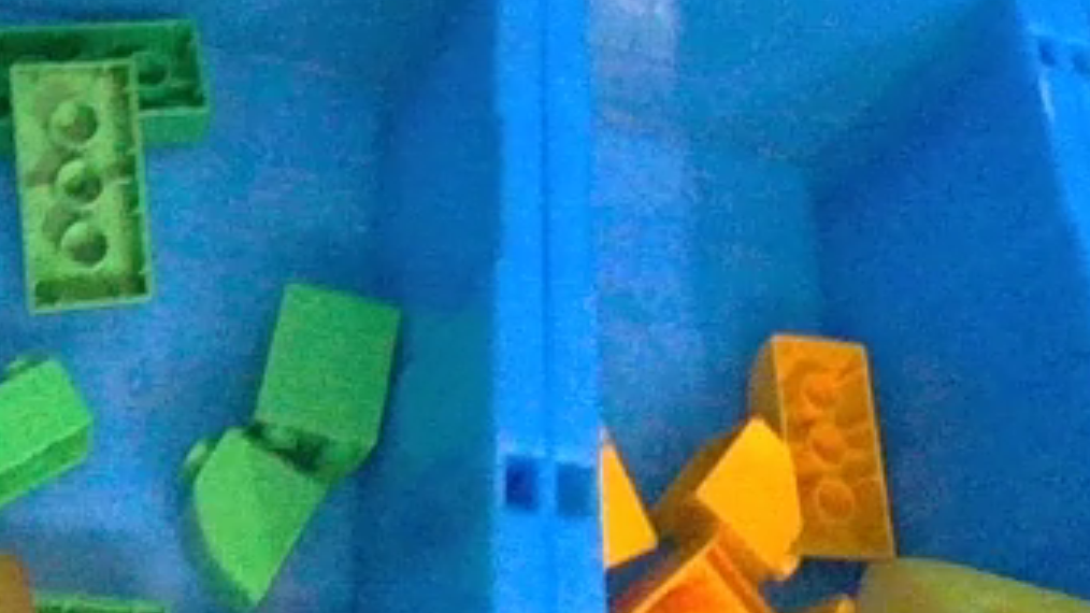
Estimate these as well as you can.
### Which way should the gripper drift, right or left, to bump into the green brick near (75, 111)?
left

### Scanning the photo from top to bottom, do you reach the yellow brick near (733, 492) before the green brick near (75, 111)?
no

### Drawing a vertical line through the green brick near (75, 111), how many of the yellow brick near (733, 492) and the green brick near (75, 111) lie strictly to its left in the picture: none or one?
none

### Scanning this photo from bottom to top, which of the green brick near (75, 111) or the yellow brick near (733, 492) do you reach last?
the green brick

